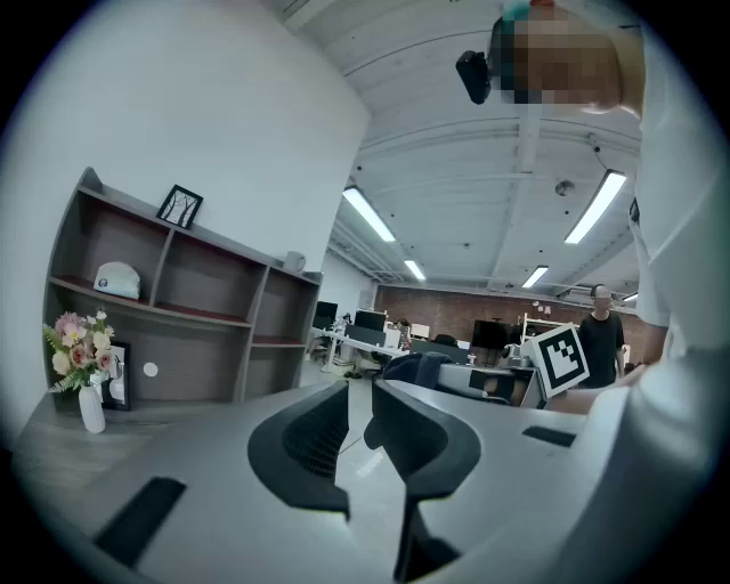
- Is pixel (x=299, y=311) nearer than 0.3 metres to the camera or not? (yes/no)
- no
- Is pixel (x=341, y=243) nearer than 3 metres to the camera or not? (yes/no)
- no
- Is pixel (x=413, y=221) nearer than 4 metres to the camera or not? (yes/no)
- yes
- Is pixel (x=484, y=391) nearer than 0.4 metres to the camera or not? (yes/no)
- yes
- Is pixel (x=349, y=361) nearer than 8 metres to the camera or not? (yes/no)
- yes
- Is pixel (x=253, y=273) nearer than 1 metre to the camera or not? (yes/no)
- yes
